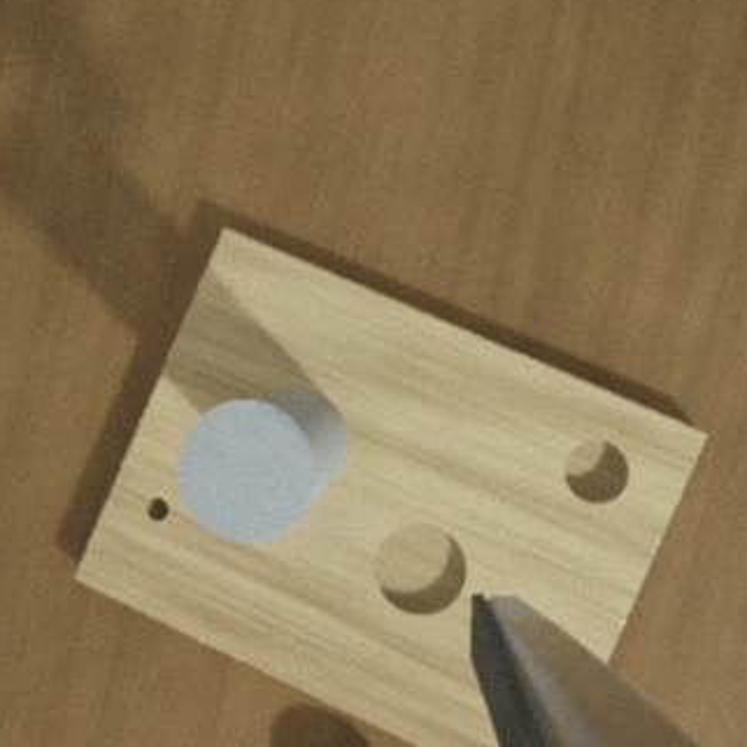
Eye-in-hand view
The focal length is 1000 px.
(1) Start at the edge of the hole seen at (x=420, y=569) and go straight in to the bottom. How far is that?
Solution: approximately 5 mm
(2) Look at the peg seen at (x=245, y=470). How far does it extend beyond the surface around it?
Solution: approximately 58 mm
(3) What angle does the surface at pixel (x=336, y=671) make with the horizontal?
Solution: approximately 0 deg
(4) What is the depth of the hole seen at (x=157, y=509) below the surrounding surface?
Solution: approximately 7 mm
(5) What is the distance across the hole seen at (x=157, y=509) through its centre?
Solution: approximately 5 mm
